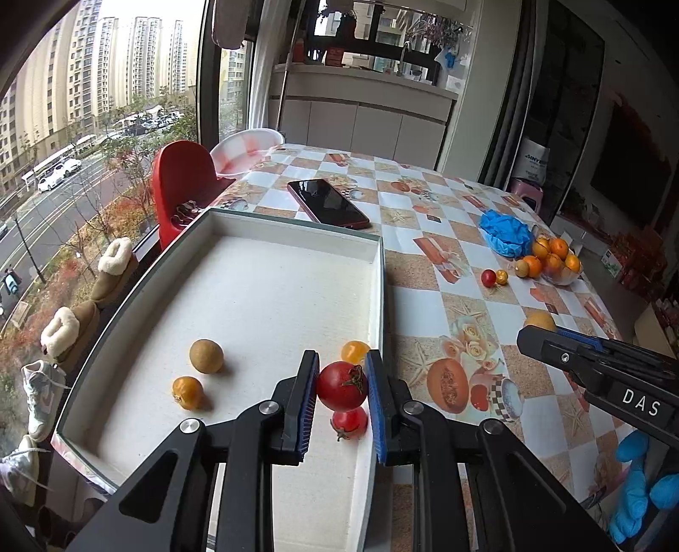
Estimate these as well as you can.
depth of point column 152, row 217
96.5 cm

how far away is point column 197, row 90 from the camera in this shot
84.6 cm

Camera distance of point column 507, row 463?
4.8 cm

